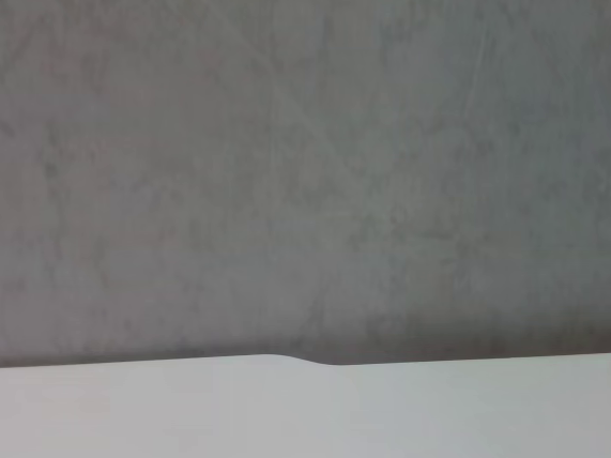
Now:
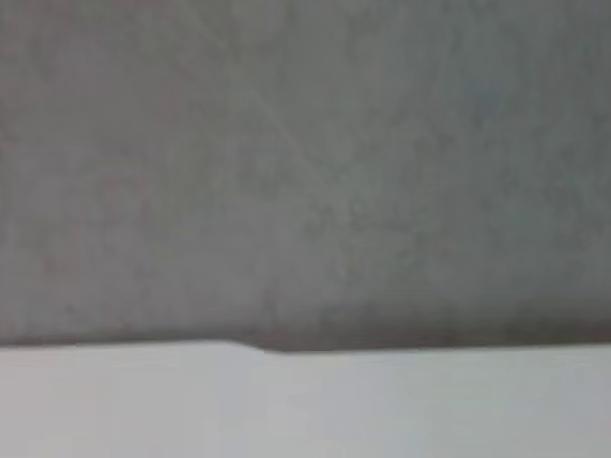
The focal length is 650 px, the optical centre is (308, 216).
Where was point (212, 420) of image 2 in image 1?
[269, 426]
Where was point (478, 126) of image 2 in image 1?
[515, 132]
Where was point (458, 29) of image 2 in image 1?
[490, 38]
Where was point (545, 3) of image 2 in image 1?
[575, 9]
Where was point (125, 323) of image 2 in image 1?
[178, 337]
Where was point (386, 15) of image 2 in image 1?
[420, 28]
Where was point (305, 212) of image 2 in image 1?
[347, 222]
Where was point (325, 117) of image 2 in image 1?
[364, 129]
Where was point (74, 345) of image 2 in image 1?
[129, 359]
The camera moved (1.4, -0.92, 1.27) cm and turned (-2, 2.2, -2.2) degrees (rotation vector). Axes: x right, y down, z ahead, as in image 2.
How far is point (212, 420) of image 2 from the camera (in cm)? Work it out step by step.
Match in image 1: (269, 426)
Lens distortion: small
With the camera's turn undone = (269, 426) rotated by (2, -2.2, 2.2) degrees = (237, 400)
Parallax in x = 237 - 212 = 25 px
Pixels from centre = 237 - 308 = -71 px
Depth = (focal length * move right - pixels from centre * move ahead) / parallax = (650 * 1.4 - (-71) * 1.27) / 25 = (910 - (-90.17)) / 25 = 1000.17 / 25 = 40.0 cm
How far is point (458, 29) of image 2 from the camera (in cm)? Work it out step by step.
Match in image 1: (490, 38)
Lens distortion: small
With the camera's turn undone = (490, 38) rotated by (2, -2.2, 2.2) degrees = (472, 22)
Parallax in x = 472 - 458 = 14 px
Pixels from centre = 472 - 308 = 164 px
Depth = (focal length * move right - pixels from centre * move ahead) / parallax = (650 * 1.4 - 164 * 1.27) / 14 = (910 - 208.28) / 14 = 701.72 / 14 = 50.1 cm
